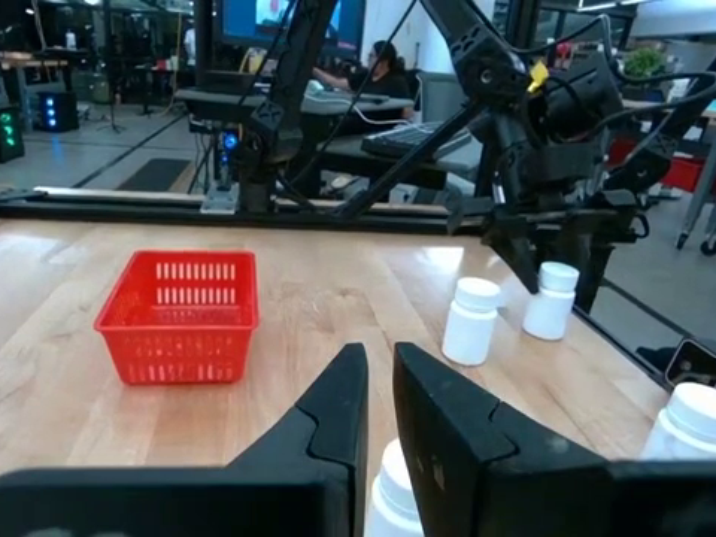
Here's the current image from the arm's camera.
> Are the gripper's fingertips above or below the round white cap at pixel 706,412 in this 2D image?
In the 2D image, the gripper's fingertips are above the round white cap at pixel 706,412.
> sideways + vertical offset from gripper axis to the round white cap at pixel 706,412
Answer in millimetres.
It's 205 millimetres right and 113 millimetres down in the gripper's frame.
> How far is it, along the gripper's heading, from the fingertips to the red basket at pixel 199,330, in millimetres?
The red basket at pixel 199,330: 211 millimetres.
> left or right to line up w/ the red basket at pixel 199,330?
I'm going with left.
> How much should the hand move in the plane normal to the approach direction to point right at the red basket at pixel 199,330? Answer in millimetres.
To line the gripper up with the red basket at pixel 199,330 in its own frame, it should move 104 millimetres left and 99 millimetres down.
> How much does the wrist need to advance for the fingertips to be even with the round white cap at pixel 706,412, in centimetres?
About 13.5 centimetres.
